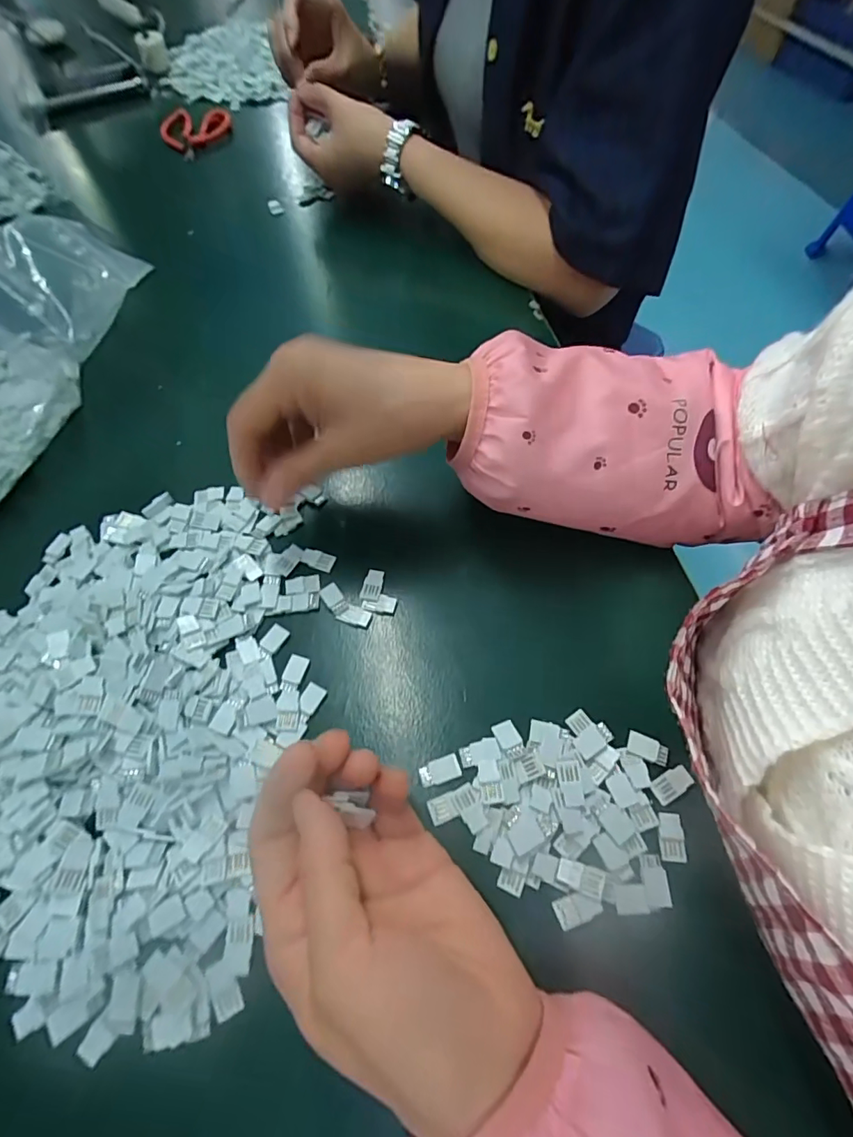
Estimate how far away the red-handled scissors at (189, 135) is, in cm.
61.1
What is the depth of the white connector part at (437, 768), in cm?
25.7
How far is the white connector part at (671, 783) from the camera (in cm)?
25.3
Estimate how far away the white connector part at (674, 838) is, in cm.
24.0
